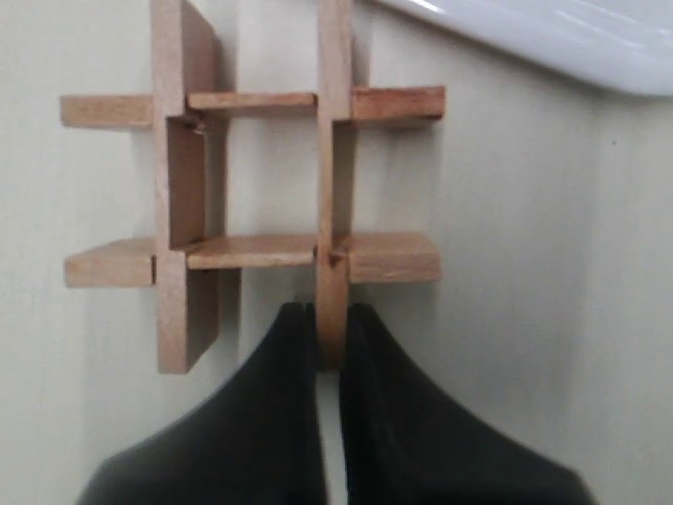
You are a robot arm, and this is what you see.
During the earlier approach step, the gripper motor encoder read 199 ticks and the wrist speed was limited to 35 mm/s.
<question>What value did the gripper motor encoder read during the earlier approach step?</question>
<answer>199 ticks</answer>
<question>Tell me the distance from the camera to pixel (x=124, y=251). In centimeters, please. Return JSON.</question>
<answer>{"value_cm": 10.9}</answer>
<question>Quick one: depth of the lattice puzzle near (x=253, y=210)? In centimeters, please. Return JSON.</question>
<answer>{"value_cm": 12.7}</answer>
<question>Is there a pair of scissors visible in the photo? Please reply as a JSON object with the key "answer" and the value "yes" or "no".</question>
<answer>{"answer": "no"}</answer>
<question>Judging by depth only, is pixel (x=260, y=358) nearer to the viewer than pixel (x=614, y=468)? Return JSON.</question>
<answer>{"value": true}</answer>
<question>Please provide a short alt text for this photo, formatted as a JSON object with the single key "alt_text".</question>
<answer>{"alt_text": "Dark gripper fingers at one end of a strip in an interlocking wooden lattice on a pale surface, with a glossy white object in the upper right corner."}</answer>
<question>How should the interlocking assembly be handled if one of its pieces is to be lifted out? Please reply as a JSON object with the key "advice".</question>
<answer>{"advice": "Grip the piece gently and draw it out slowly and straight, without twisting, so that the joints are not strained and the other pieces are not dislodged."}</answer>
